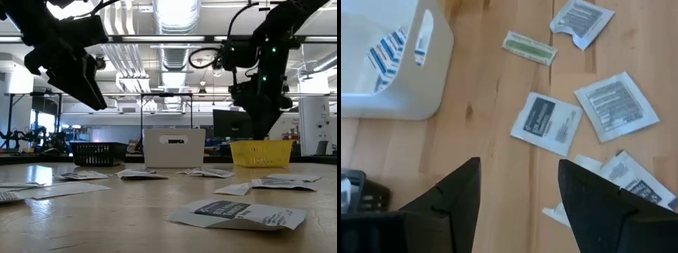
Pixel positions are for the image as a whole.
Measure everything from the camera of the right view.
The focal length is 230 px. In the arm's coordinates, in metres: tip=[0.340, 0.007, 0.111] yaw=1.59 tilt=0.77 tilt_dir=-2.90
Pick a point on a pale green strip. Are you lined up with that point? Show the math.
Pale green strip: at (530, 47)
Going straight down, the gripper lands at: (537, 194)
Error right in the image ≈ 0.003 m
Error up in the image ≈ 0.152 m
Image right, in the arm's axes = (cos(yaw), sin(yaw)) = (cos(1.59), sin(1.59)) = (-0.019, 1.000)
Image up, in the arm's axes = (-sin(yaw), cos(yaw)) = (-1.000, -0.019)
Move = error right × image right + error up × image up = 0.003 × (-0.019, 1.000) + 0.152 × (-1.000, -0.019) = (-0.152, 0.000) m
Goal = tip + move = (0.340, 0.007) + (-0.152, 0.000) = (0.188, 0.007) m
Distance to move = √((-0.152)² + 0.000²) = 0.152 m
Lined up (within 0.02 m)? 0.152 ≥ 0.02, so no
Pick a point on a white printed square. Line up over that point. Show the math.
White printed square: at (547, 123)
Going straight down, the gripper lands at: (537, 194)
Error right in the image ≈ 0.013 m
Error up in the image ≈ 0.064 m
Image right, in the arm's axes = (cos(yaw), sin(yaw)) = (cos(1.59), sin(1.59)) = (-0.019, 1.000)
Image up, in the arm's axes = (-sin(yaw), cos(yaw)) = (-1.000, -0.019)
Move = error right × image right + error up × image up = 0.013 × (-0.019, 1.000) + 0.064 × (-1.000, -0.019) = (-0.064, 0.012) m
Goal = tip + move = (0.340, 0.007) + (-0.064, 0.012) = (0.276, 0.019) m
Distance to move = √((-0.064)² + 0.012²) = 0.065 m
Lined up to begin with (within 0.02 m)? 0.065 ≥ 0.02, so no
